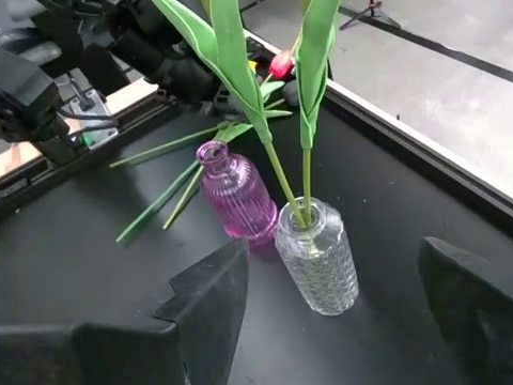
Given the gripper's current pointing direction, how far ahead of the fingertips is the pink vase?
22.2 cm
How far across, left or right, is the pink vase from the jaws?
8.5 cm to the left
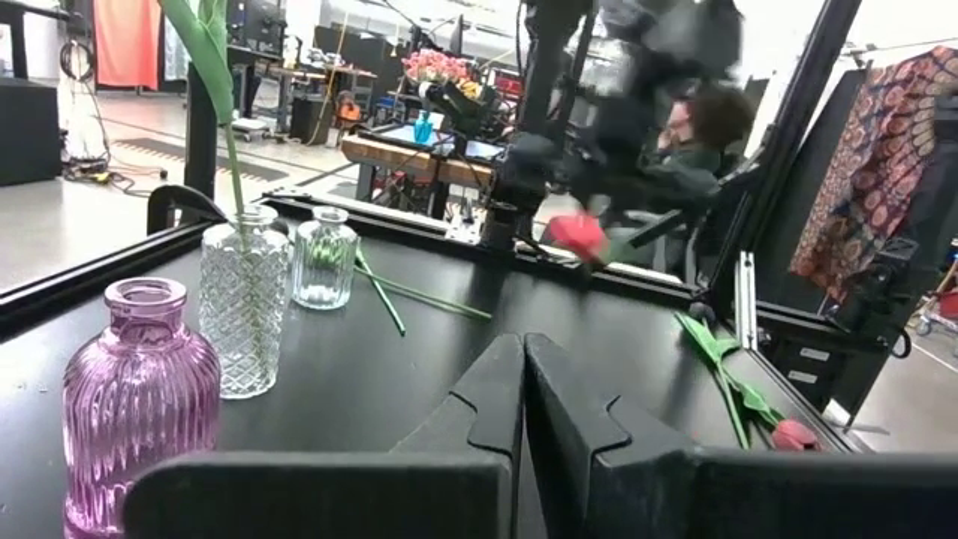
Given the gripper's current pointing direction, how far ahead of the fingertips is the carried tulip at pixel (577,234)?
32.9 cm
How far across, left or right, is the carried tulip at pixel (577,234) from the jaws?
7.4 cm to the right
